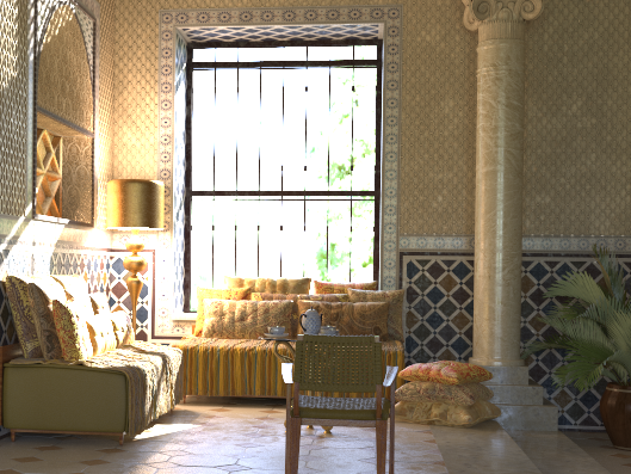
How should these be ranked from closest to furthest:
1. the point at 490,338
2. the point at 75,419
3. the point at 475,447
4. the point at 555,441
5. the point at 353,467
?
the point at 353,467, the point at 75,419, the point at 475,447, the point at 555,441, the point at 490,338

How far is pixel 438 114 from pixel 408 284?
2.28 metres

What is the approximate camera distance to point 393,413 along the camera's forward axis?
8.49 meters

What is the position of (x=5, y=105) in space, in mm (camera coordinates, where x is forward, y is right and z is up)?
(10026, -2990, 1270)

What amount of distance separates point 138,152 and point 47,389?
5396 mm

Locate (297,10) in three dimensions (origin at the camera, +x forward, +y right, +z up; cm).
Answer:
(1437, -25, 304)

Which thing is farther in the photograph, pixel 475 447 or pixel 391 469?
pixel 475 447

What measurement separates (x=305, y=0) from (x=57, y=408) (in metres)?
7.06

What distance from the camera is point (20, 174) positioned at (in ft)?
34.5

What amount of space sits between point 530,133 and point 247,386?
4.97m

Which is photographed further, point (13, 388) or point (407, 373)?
point (407, 373)

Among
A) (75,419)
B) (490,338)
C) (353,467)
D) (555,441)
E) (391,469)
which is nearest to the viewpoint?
(391,469)

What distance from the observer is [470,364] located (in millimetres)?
12110

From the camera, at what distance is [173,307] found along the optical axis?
14422 mm

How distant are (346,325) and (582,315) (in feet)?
9.34

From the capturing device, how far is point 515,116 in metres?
13.3

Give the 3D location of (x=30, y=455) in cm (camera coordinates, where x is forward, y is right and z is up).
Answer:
(912, -253, -194)

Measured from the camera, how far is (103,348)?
422 inches

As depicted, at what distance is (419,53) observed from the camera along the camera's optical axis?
562 inches

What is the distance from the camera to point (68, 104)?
12.2 meters

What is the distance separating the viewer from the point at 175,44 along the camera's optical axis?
1446 centimetres

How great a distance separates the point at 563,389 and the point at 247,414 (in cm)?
444

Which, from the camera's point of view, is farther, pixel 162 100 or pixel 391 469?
pixel 162 100
